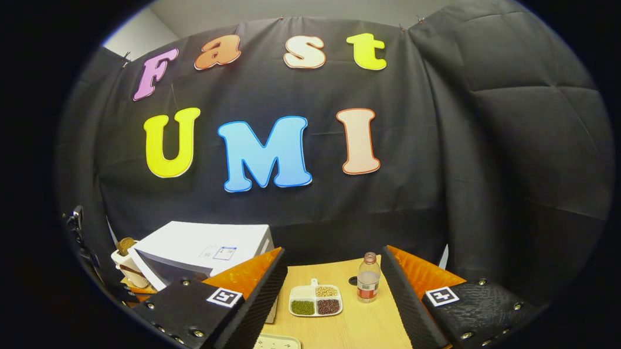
(1) What's the distance to point (426, 152) from the camera position? A rough figure will do. Spell it out.
Solution: Sixty centimetres.
(2) Now find how far the microwave seen at (204, 247) is from point (417, 45). A rough figure will do. Spell it out.
Solution: One hundred fifteen centimetres.
(3) is point (302, 307) more distant from the lens than point (417, 289)
(yes/no)
Solution: Yes.
(4) How much farther off is point (417, 45) than the microwave seen at (204, 247)? A rough figure will do. Spell it out.
Solution: Eighteen centimetres.
(5) In this picture, how far from the camera is point (244, 211)? A rough figure will do. Spell it out.
Solution: Sixty-two centimetres.
(6) What's the 3D distance point (302, 307) to point (443, 280)? A rough figure will do. Spell it out.
Solution: Forty-six centimetres.
(7) How far is point (443, 280) from where the picture was taken? A rough figure will do. Spell it out.
Solution: Seven centimetres.
